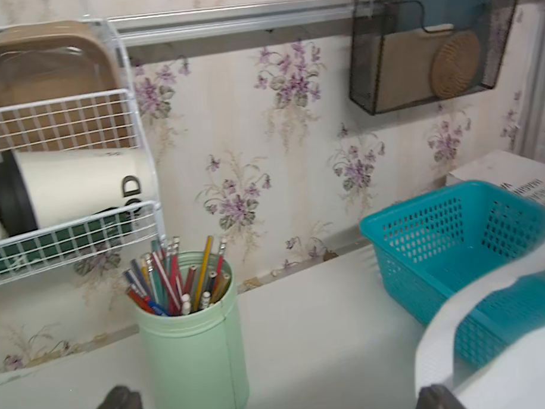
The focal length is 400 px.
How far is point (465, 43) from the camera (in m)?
0.62
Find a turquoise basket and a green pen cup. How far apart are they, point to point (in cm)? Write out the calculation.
Turquoise basket: at (449, 235), depth ≈ 67.2 cm
Green pen cup: at (195, 347), depth ≈ 38.2 cm
Offset in the image plane ≈ 36.9 cm
Depth offset = 67.2 - 38.2 = 29.0 cm
Straight-line distance = sqrt(offset in the image plane^2 + depth offset^2) = sqrt(36.9^2 + 29.0^2) = 46.9 cm
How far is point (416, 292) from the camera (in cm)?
51.9
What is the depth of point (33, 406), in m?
0.48
